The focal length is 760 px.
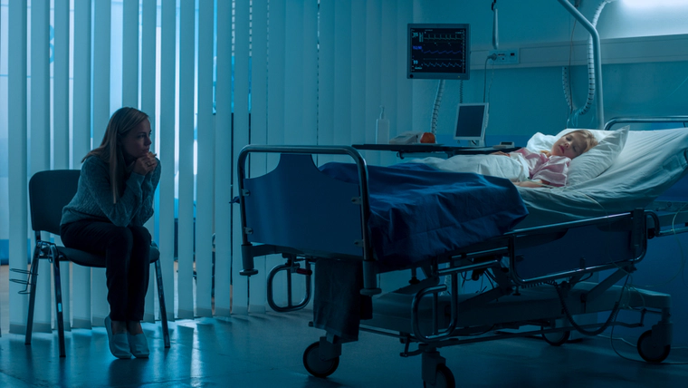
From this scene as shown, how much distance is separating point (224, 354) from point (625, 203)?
1618 millimetres

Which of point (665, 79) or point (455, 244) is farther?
point (665, 79)

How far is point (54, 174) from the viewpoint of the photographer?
3174mm

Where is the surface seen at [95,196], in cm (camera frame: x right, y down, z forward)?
(-98, 1, 301)

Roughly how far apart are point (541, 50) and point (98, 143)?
7.14 ft

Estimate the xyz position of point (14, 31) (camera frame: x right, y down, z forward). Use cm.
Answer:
(-137, -68, 318)

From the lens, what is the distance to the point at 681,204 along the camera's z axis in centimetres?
284

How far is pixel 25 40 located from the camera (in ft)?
10.5

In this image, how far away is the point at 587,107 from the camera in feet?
11.9

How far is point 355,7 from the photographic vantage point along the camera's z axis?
4090 mm

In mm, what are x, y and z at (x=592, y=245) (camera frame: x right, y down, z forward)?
(861, 177, 2643)

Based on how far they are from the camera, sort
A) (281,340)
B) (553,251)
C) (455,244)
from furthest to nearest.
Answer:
(281,340) > (553,251) > (455,244)

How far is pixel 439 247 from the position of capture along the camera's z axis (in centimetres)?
211

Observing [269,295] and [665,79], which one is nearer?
[269,295]

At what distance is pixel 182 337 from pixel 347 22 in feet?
6.10

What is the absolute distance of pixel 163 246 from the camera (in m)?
3.56

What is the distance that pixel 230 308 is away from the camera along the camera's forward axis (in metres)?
3.94

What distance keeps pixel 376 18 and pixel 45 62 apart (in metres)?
1.76

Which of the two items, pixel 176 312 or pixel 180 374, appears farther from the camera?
pixel 176 312

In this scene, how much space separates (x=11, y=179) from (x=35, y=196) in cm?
22

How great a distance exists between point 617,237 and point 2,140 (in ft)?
13.6

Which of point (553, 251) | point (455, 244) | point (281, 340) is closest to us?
point (455, 244)

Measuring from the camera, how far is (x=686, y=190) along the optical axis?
3.20 meters
